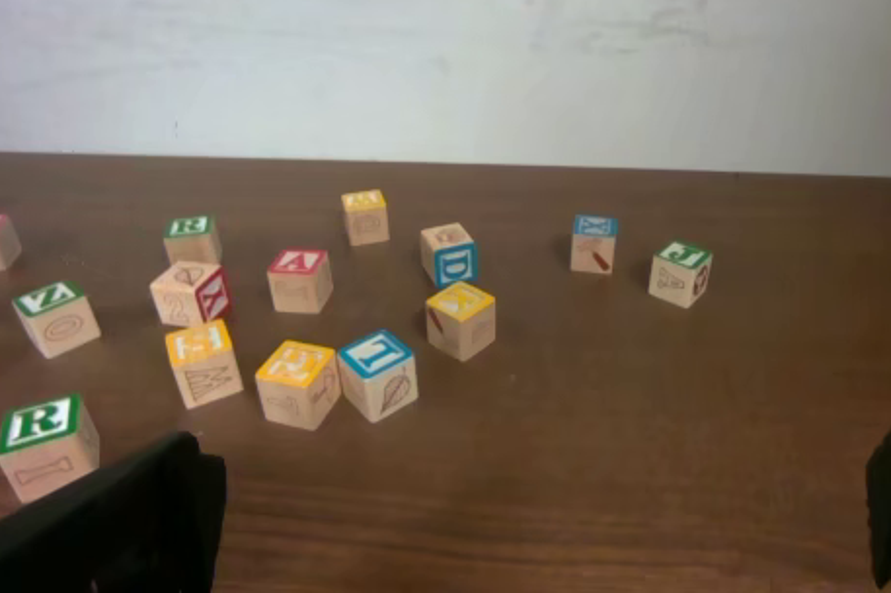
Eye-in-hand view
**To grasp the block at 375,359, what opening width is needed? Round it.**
4 cm

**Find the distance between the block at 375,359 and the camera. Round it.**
33 cm

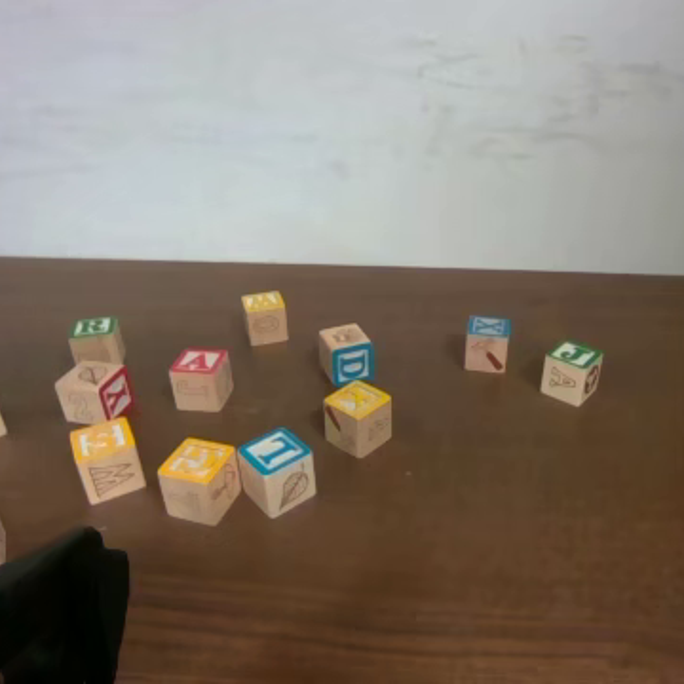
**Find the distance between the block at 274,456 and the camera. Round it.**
33 cm

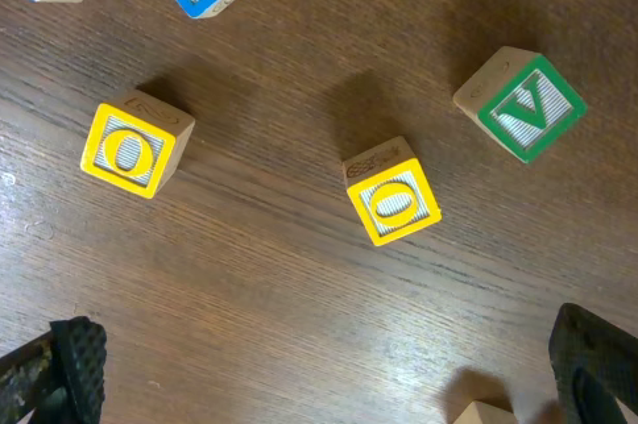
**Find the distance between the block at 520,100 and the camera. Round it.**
15 cm

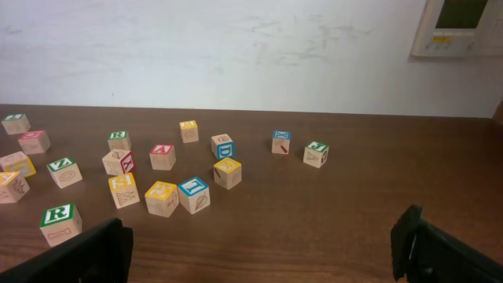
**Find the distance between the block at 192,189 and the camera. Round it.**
33 cm

